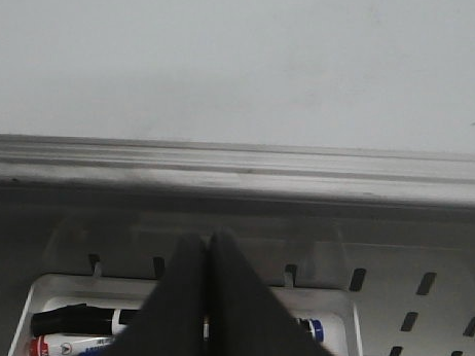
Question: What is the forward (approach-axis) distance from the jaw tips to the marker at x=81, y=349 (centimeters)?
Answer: About 13.3 centimeters.

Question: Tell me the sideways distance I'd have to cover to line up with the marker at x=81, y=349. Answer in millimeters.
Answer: Probably 73 millimeters left.

